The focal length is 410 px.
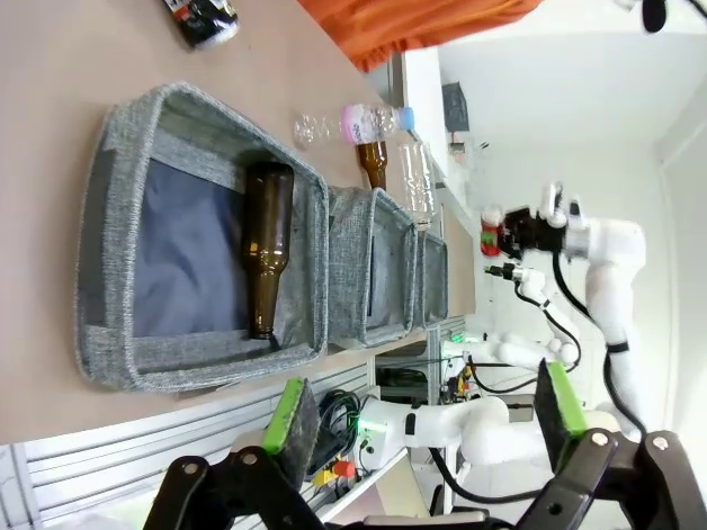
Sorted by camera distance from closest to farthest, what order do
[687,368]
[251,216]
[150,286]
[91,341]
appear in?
[91,341]
[150,286]
[251,216]
[687,368]

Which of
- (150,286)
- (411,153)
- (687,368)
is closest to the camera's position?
(150,286)

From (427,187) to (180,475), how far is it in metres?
1.266

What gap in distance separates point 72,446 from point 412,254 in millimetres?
666

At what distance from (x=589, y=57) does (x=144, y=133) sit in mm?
2850

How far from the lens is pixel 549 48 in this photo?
7.093 ft

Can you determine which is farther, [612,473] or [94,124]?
[94,124]

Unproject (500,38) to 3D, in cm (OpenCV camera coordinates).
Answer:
(91.6, -141.4, 216.6)

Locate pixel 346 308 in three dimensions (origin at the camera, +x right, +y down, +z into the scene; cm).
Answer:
(-1.0, 5.8, 53.7)

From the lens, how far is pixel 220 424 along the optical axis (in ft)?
1.972

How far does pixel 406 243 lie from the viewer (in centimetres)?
81.0

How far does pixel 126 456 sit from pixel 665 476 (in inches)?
21.74

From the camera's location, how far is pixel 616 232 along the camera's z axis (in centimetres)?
68.8

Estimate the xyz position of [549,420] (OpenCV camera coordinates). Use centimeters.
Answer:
(6.4, 5.0, 11.6)

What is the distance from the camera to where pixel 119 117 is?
268mm

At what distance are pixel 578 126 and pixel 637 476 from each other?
3.669 m

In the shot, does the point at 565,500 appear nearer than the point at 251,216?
Yes

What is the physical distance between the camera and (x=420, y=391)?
2053 mm

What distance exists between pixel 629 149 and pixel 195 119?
395.2cm

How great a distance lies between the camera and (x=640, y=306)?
9.732 feet

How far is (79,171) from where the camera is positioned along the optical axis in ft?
0.876

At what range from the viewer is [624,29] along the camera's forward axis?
1.775 meters

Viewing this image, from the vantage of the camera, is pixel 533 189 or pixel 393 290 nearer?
pixel 393 290
